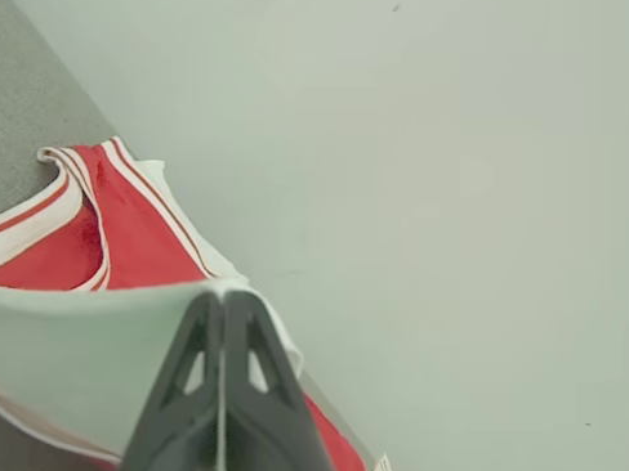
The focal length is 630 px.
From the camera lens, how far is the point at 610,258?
0.76 m

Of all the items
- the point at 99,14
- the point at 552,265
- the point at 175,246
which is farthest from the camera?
the point at 552,265

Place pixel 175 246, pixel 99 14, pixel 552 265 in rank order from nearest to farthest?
1. pixel 175 246
2. pixel 99 14
3. pixel 552 265

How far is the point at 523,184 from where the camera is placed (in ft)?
2.38

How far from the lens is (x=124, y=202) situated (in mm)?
377

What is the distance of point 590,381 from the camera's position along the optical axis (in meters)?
0.82

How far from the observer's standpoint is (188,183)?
69.1 centimetres

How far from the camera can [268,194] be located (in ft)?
2.32

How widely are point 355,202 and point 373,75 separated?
136 millimetres

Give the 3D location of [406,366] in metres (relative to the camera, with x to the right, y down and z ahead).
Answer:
(0.115, 0.166, 0.801)

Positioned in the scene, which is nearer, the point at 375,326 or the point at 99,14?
the point at 99,14

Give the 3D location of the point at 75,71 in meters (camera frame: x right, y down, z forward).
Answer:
(-0.249, -0.173, 0.639)

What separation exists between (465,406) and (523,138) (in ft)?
1.13

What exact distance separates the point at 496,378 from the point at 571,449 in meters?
0.16

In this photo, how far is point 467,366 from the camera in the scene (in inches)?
31.76

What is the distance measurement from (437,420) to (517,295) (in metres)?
0.20

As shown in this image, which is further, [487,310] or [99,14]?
[487,310]

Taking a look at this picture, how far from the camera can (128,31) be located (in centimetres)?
63.2

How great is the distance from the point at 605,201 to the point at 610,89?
0.12 m

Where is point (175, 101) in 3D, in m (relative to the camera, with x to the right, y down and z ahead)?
(-0.147, -0.143, 0.661)

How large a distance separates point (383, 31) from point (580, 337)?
17.25 inches

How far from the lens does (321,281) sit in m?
0.75
